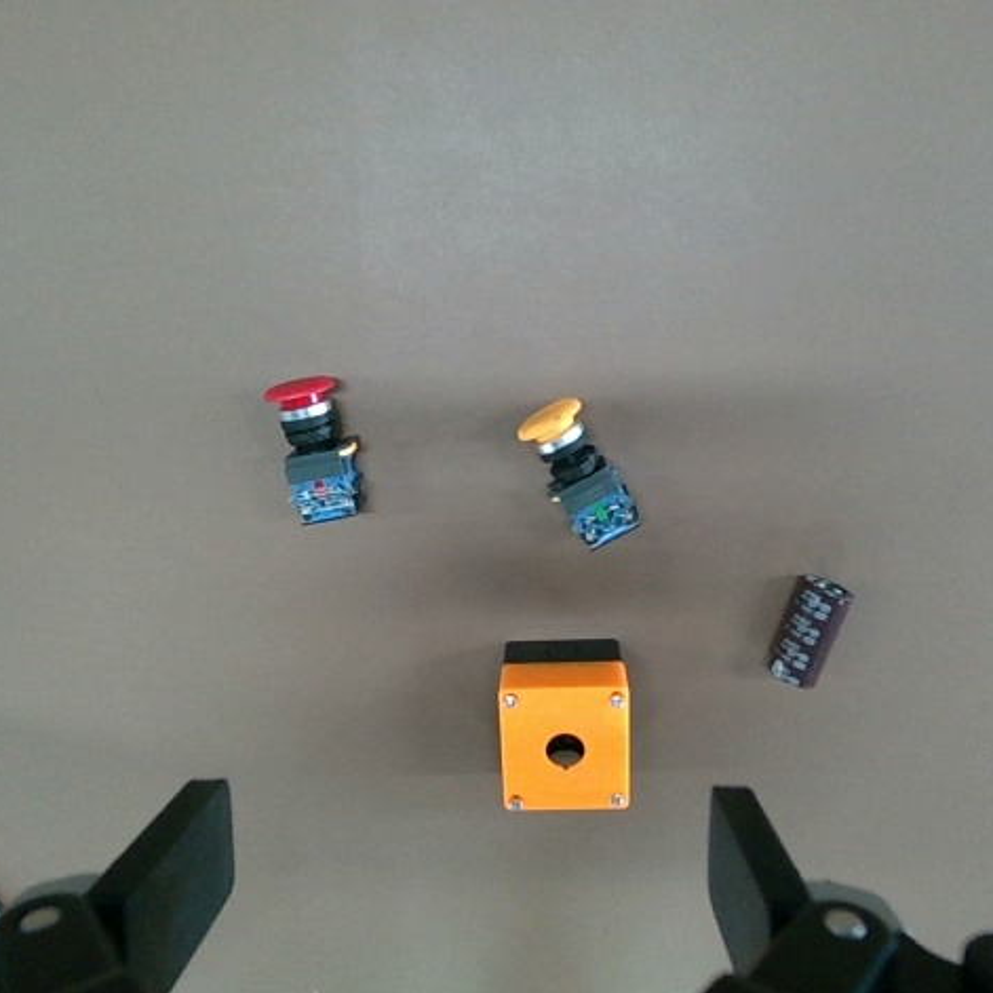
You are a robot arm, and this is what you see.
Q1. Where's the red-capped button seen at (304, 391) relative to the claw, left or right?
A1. left

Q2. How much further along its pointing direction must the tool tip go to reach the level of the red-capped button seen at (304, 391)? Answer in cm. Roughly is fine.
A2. 29 cm

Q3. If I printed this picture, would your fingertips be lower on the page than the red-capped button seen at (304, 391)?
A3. yes

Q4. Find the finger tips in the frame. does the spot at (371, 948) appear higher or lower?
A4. lower

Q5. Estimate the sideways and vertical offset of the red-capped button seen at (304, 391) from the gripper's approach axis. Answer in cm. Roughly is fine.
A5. left: 11 cm and up: 9 cm

